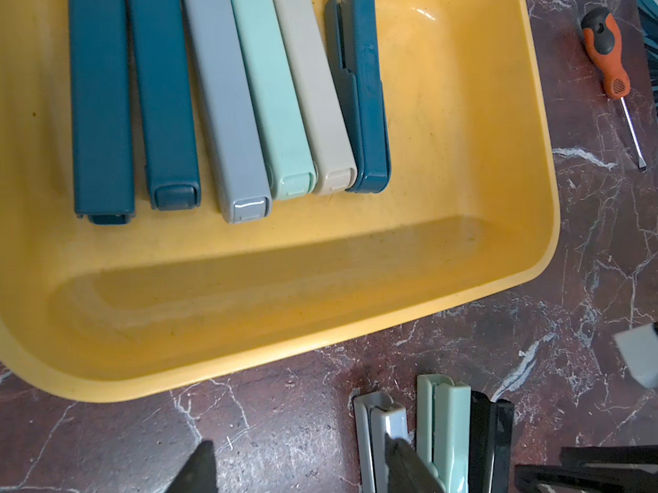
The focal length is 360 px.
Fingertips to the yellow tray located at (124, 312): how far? Something like 14.9 cm.
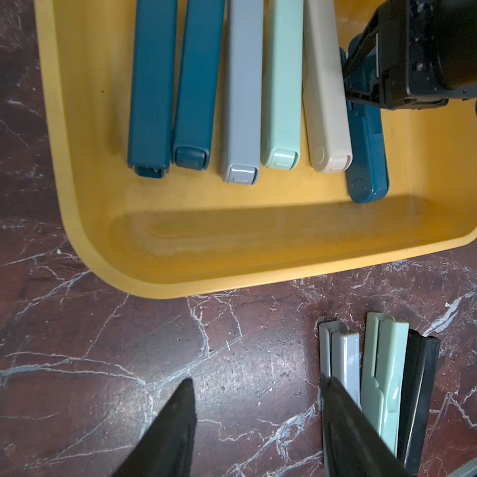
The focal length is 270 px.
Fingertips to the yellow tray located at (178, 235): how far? Something like 14.7 cm.
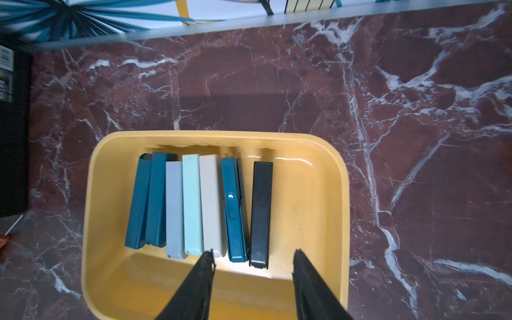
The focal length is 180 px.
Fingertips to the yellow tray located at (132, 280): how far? Something like 32.5 cm.
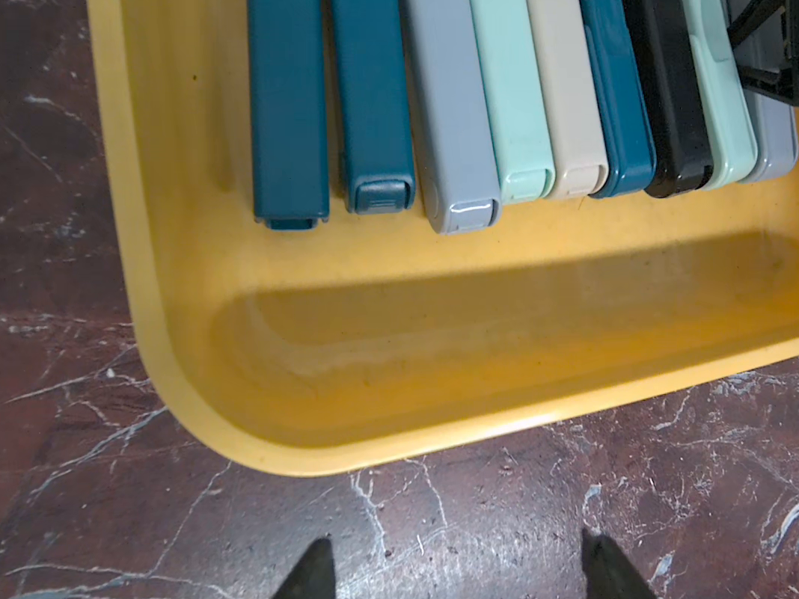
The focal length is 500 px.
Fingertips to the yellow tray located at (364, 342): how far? Something like 13.6 cm.
